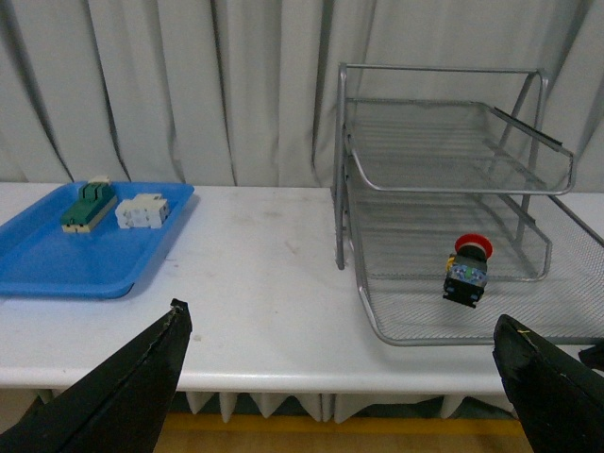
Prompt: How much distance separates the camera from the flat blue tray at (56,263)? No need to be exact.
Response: 55 centimeters.

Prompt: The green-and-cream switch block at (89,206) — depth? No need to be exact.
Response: 63 centimeters.

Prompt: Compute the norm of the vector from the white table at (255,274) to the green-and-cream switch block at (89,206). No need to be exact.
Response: 33 centimeters.

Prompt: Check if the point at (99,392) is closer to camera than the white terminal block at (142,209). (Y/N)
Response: Y.

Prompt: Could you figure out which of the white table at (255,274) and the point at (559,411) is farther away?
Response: The white table at (255,274).

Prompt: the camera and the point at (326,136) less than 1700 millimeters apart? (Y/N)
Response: Y.

